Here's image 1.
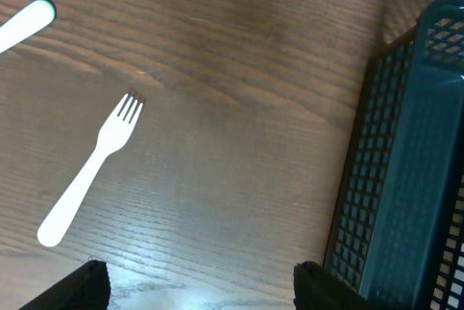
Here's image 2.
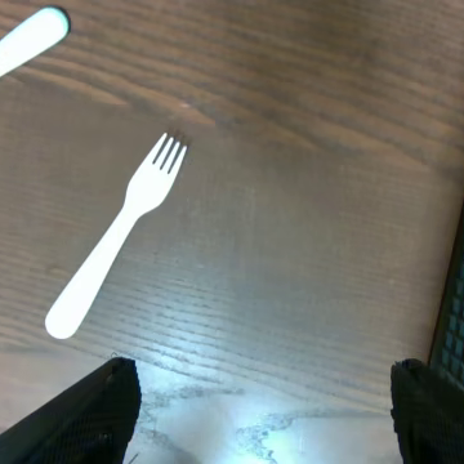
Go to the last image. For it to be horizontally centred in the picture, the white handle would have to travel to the right.
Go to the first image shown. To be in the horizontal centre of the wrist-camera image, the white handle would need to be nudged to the right.
